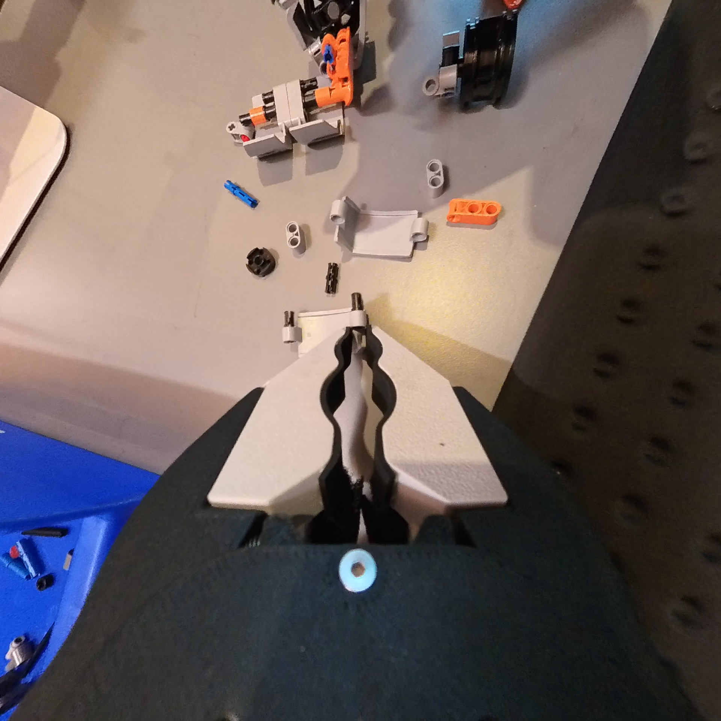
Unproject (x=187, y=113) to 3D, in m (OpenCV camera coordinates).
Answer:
(-0.116, -0.165, 0.202)

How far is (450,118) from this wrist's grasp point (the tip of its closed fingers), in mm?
122

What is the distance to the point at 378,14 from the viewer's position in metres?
0.177

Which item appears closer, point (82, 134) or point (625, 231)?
point (625, 231)

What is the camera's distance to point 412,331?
0.150m

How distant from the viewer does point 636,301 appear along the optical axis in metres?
0.112

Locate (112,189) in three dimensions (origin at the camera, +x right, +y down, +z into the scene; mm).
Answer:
(-171, -118, 209)

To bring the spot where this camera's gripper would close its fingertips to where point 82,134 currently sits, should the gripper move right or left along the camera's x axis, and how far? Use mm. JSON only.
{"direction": "left", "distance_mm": 205}

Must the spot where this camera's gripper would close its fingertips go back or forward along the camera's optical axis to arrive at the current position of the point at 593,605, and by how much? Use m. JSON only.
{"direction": "back", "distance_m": 0.103}

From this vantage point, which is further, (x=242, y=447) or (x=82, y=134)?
(x=82, y=134)

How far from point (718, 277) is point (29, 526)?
245mm

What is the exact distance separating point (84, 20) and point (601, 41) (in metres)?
0.366

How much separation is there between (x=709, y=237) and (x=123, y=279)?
293 mm

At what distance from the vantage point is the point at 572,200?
0.459 feet

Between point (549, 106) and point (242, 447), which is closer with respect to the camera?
point (242, 447)

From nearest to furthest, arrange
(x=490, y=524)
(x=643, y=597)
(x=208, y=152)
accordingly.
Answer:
(x=490, y=524)
(x=643, y=597)
(x=208, y=152)

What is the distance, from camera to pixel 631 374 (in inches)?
4.31

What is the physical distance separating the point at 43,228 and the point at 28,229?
15 millimetres

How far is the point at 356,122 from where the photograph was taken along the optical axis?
6.78 inches

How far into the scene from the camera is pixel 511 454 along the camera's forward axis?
0.073 metres

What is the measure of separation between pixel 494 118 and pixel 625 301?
0.370ft

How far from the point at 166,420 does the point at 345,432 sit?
0.356 feet

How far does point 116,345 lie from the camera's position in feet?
0.628

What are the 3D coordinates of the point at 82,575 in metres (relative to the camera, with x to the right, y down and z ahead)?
(-0.104, 0.080, 0.113)

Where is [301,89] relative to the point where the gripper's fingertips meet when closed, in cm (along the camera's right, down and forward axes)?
(-3.3, -13.4, 1.6)

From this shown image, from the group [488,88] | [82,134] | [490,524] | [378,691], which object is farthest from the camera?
[82,134]

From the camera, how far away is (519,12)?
0.516 ft
